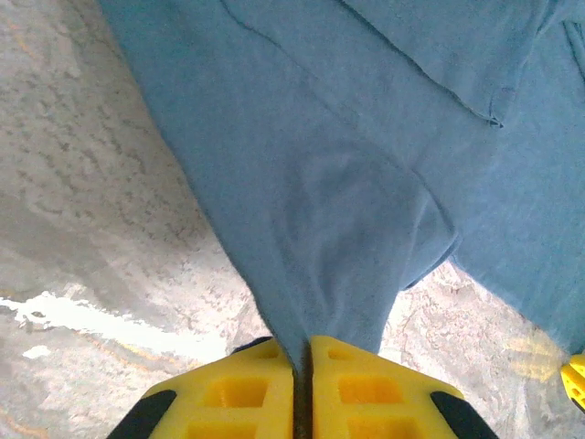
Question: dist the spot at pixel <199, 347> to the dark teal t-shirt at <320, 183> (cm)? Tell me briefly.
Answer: I'd say 9.0 centimetres.

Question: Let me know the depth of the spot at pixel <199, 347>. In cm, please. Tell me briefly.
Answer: About 15.4 centimetres.

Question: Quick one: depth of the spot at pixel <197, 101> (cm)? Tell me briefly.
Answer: Looks like 13.0 centimetres.

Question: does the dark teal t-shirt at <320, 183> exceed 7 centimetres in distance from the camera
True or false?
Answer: true

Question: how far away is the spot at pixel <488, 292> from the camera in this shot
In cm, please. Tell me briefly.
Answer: Maybe 29.0 centimetres.

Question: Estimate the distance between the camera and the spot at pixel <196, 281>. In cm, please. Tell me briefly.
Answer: Approximately 14.5 centimetres.

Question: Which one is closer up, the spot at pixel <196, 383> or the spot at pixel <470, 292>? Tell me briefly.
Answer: The spot at pixel <196, 383> is nearer.

